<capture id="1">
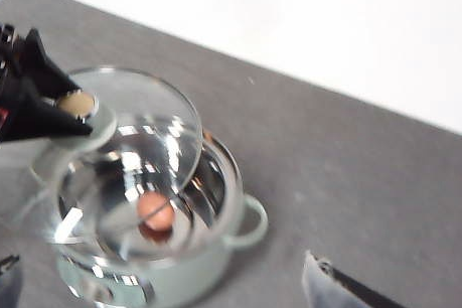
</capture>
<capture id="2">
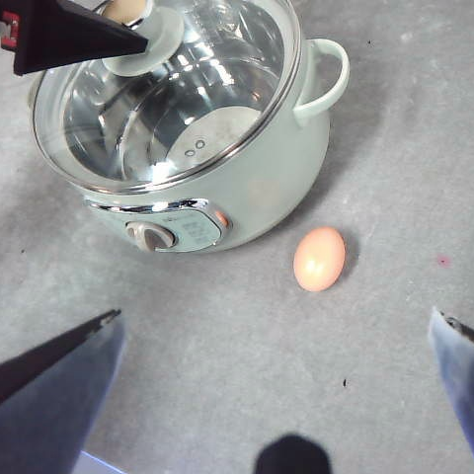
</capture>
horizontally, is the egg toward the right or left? right
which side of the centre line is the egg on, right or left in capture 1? left
